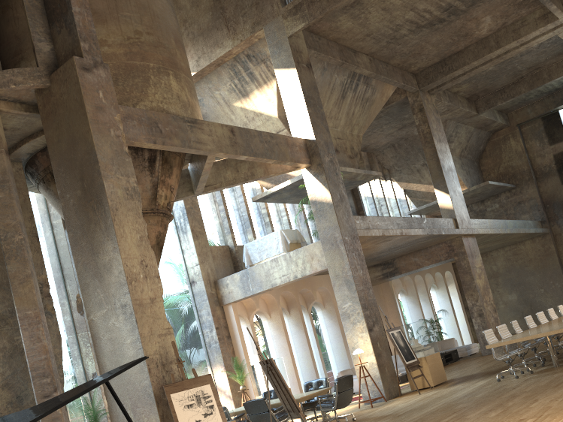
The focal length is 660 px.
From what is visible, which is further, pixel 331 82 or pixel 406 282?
pixel 406 282

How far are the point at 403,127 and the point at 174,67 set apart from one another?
45.9 ft

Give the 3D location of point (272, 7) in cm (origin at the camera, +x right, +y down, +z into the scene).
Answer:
(-21, -481, 1652)

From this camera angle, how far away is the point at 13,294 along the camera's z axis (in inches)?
378

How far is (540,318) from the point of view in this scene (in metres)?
15.6

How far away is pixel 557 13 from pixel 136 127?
13212 mm

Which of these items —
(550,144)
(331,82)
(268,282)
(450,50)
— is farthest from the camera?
(550,144)

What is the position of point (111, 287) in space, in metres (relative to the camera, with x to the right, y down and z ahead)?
(-2.43, 1.09, 9.41)

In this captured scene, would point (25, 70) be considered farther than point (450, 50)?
No

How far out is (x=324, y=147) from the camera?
1583 cm

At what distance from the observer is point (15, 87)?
33.1 feet

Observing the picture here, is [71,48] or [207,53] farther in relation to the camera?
[207,53]

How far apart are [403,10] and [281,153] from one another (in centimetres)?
575

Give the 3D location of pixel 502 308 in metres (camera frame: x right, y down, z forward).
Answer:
(9.91, 4.39, 29.24)

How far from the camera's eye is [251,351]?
178 ft

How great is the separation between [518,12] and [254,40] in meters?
7.97

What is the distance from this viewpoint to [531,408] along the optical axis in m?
8.52

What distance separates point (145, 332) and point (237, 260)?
992cm

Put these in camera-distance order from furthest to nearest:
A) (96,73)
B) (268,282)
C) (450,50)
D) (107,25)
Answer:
(450,50), (268,282), (107,25), (96,73)

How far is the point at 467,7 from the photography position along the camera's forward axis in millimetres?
18527

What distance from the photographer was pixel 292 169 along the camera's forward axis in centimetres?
1563

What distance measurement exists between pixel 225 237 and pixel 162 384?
34.1ft

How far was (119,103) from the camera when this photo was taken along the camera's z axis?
39.6 feet
